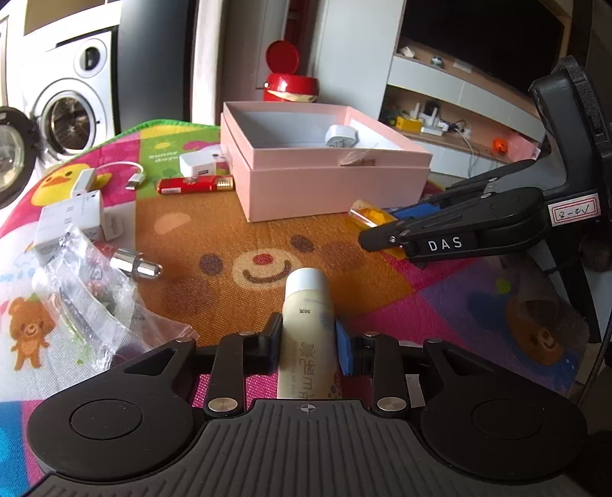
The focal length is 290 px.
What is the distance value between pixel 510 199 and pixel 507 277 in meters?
0.17

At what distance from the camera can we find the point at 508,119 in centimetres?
169.5

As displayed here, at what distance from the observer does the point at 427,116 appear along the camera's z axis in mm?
1916

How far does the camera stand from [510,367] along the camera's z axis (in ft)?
0.53

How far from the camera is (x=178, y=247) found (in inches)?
8.41

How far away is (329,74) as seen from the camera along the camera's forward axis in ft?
4.65

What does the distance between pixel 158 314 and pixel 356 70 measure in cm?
170.0

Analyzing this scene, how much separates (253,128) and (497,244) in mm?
358

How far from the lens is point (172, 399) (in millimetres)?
58

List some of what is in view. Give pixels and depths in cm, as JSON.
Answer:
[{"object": "white box", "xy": [71, 221], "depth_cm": 17.7}, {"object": "red bin", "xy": [289, 85], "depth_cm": 106.8}, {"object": "white charger", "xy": [199, 161], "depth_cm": 29.0}, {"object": "colourful play mat", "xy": [236, 236], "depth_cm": 23.4}, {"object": "metal-capped lipstick", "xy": [137, 265], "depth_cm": 16.9}, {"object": "crumpled plastic bag", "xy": [88, 301], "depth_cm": 12.9}]

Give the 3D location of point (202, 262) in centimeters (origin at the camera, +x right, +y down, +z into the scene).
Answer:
(-7.9, 0.8, 20.6)

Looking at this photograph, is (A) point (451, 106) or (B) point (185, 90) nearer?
(B) point (185, 90)

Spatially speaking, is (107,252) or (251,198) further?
(251,198)

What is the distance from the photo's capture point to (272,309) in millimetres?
184

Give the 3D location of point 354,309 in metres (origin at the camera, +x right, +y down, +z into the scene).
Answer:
(0.032, 0.039, 0.194)

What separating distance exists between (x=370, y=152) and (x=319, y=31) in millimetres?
1531

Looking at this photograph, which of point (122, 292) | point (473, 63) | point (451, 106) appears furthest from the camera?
point (451, 106)

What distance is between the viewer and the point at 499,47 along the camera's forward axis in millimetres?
1335
